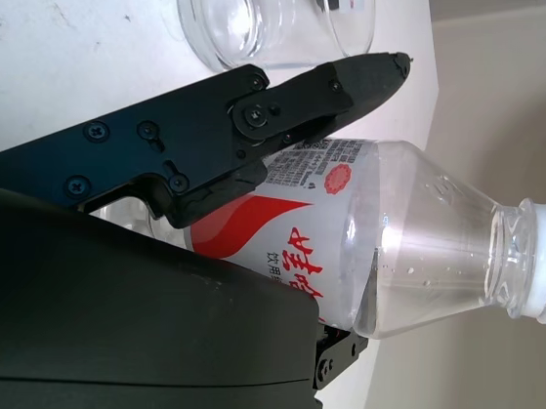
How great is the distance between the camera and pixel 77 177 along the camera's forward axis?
2.62 inches

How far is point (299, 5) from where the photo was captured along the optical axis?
27.0 centimetres

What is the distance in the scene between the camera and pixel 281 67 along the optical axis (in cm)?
26.7

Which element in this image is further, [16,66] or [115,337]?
[16,66]

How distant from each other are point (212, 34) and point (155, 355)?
0.188m

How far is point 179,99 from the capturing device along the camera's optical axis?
75mm

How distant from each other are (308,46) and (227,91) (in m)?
0.235

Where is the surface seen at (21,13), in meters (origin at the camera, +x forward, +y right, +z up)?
(0.135, -0.086, 0.066)

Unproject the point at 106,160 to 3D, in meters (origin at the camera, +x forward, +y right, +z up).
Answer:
(0.068, -0.029, 0.008)

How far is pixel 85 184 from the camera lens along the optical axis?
6.7 centimetres

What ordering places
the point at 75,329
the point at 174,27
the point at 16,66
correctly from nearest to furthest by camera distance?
the point at 75,329 < the point at 16,66 < the point at 174,27

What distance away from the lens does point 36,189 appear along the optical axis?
64 mm

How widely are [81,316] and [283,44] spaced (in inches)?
9.75

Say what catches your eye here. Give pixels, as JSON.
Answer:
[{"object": "bottle", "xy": [412, 246]}]

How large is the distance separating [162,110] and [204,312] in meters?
0.038

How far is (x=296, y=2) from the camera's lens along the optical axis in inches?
10.45

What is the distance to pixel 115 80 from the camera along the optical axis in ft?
0.545

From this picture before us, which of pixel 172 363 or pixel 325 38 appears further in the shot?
pixel 325 38
